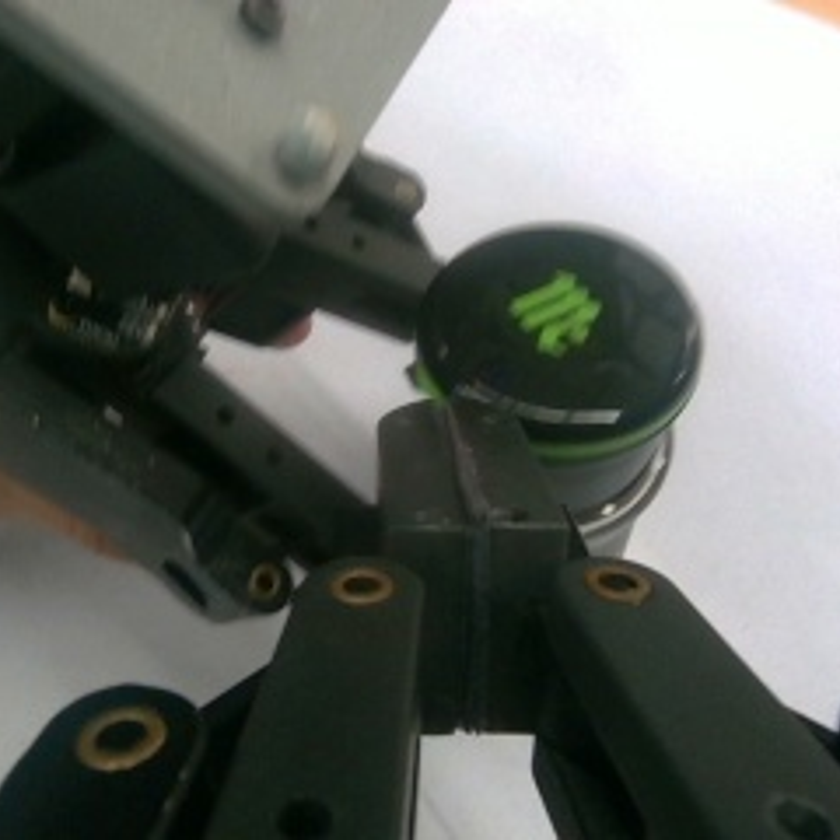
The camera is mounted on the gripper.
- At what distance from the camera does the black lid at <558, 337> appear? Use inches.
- 4.1 inches
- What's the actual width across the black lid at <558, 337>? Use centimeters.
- 3.8 centimeters
